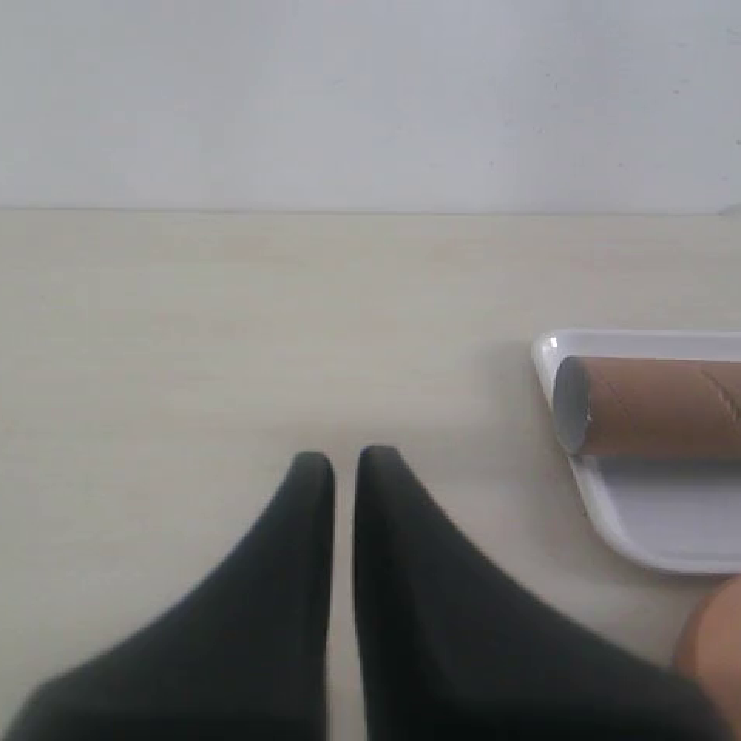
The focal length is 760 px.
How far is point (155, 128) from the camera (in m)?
0.638
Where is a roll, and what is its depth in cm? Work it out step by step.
Location: (644, 408)
Opposite edges: (696, 457), (699, 360)
Size in pixels = sqrt((699 - 696)^2 + (457 - 360)^2) = 97 px
Actual size: about 5.0 cm
Depth = focal length * actual size / size in pixels = 760 * 5.0 / 97 = 39.2 cm
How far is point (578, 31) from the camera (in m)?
0.601
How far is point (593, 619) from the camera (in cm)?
32.3
